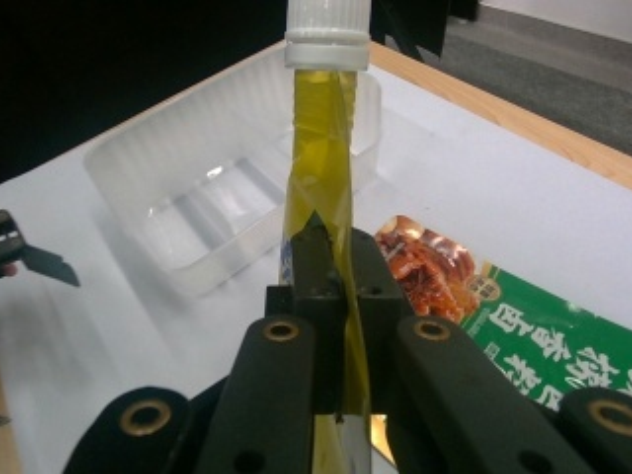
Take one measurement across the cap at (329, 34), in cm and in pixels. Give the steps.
Physical size ≈ 2.0 cm
Endpoints: (285, 33), (368, 36)
Apparent size = sqrt((368 - 285)^2 + (36 - 33)^2) = 83 px
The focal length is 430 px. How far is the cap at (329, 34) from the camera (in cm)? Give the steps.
Depth = focal length * physical size / apparent size = 430 * 2.0 / 83 = 10.4 cm
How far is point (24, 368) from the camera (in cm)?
34.6
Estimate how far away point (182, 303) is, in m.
0.361
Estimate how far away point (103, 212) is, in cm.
45.0
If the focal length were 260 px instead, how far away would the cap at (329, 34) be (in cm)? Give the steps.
Depth = focal length * physical size / apparent size = 260 * 2.0 / 83 = 6.3 cm
